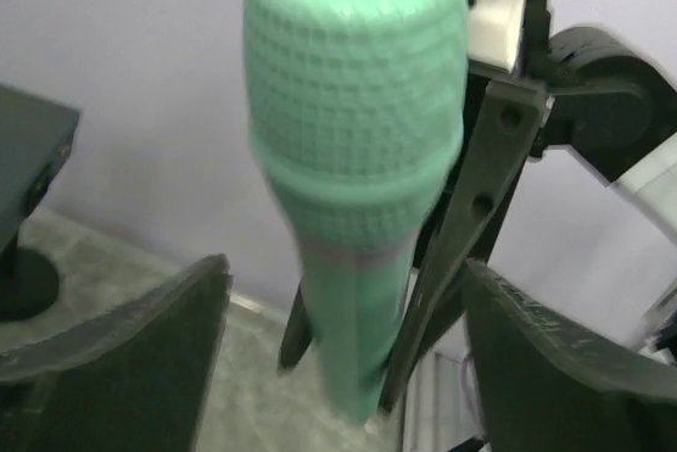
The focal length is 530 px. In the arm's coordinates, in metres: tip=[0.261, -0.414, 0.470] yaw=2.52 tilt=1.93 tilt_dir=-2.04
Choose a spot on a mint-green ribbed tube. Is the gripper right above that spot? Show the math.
Mint-green ribbed tube: at (371, 100)
Going straight down, the gripper lands at: (325, 307)
Offset right in the image ≈ -0.015 m, ignoring height (the point only appears right of the landing spot because of the viewpoint)
Offset up in the image ≈ -0.036 m, ignoring height (the point only appears above the landing spot because of the viewpoint)
Image right, in the arm's axes = (cos(yaw), sin(yaw)) = (cos(2.52), sin(2.52)) = (-0.813, 0.582)
Image up, in the arm's axes = (-sin(yaw), cos(yaw)) = (-0.582, -0.813)
Move = offset right * image right + offset up * image up = -0.015 * (-0.813, 0.582) + (-0.036) * (-0.582, -0.813) = (0.033, 0.021) m
New position = tip + move = (0.261, -0.414) + (0.033, 0.021) = (0.294, -0.393) m
Distance to move = sqrt(0.033^2 + 0.021^2) = 0.039 m
Lined up (within 0.02 m)? 0.039 >= 0.02, so no
